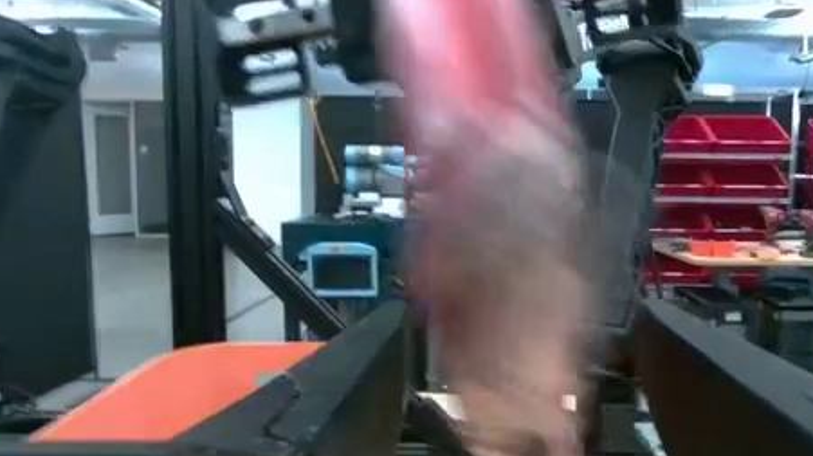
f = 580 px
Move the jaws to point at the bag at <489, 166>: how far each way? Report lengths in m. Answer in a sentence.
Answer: The offset is 0.006 meters to the left and 0.029 meters up.
